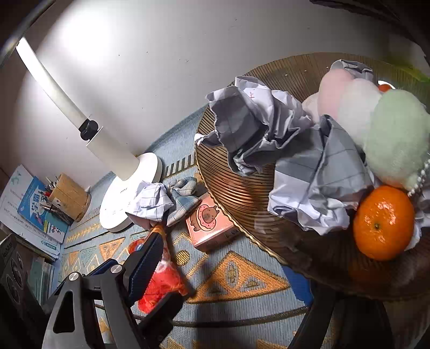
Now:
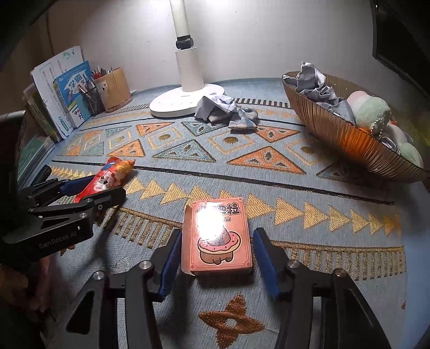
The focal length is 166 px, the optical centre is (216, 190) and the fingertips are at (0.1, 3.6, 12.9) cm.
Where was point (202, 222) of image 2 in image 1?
out of view
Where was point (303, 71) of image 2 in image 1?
[221, 115]
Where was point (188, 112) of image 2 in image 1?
[129, 221]
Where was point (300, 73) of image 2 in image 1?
[217, 123]
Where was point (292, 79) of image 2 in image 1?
[211, 137]
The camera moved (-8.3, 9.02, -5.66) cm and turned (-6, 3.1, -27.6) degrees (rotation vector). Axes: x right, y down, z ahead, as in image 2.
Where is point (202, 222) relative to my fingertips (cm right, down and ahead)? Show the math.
Same point in image 1: out of view, so can't triangulate
Depth ≈ 11.5 cm
Right of the camera = (x - centre x) * depth / focal length = (202 - 216) * 11.5 / 166 = -1.0 cm
Down from the camera = (y - centre y) * depth / focal length = (222 - 190) * 11.5 / 166 = 2.2 cm
Offset = (right, down, depth) - fingertips = (-1.0, 2.2, 11.5) - (0.1, 3.6, 12.9) = (-1.1, -1.4, -1.4) cm
Would closing now pinch that exact spot? maybe
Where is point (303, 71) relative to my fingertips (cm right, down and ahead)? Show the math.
Same point in image 1: (221, 115)
Lens distortion: too large to triangulate
Depth ≈ 13.6 cm
Right of the camera ≈ 10.1 cm
Down from the camera ≈ -13.8 cm
Offset = (right, down, depth) - fingertips = (10.1, -13.8, 13.6) - (0.1, 3.6, 12.9) = (10.0, -17.4, 0.7) cm
Would closing now pinch that exact spot? no
